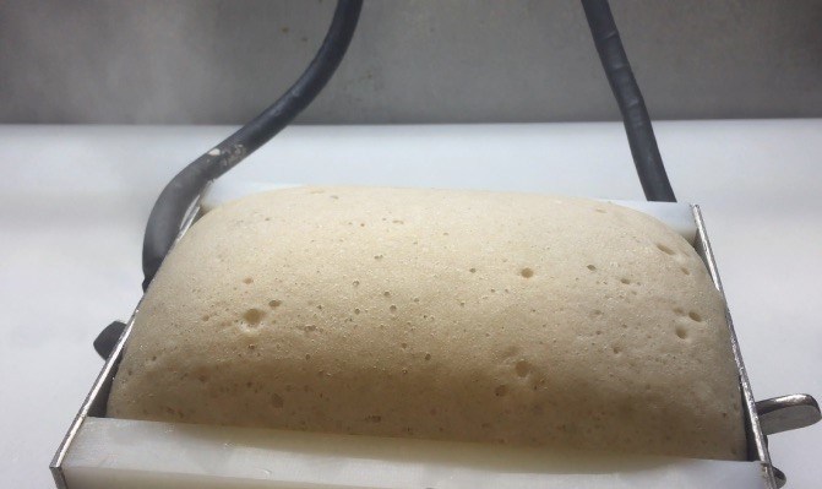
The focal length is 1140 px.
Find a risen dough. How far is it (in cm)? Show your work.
Position in the image: (436, 325)
Edges: (142, 305), (725, 340)
Apparent size = √((725 − 142)² + (340 − 305)²) = 584 px
Real size ≈ 17.5 cm
Distance = focal length × real size ÷ apparent size = 1140 × 17.5 ÷ 584 = 34.2 cm
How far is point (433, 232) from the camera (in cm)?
36.2
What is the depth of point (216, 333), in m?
0.34
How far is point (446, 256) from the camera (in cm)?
35.2
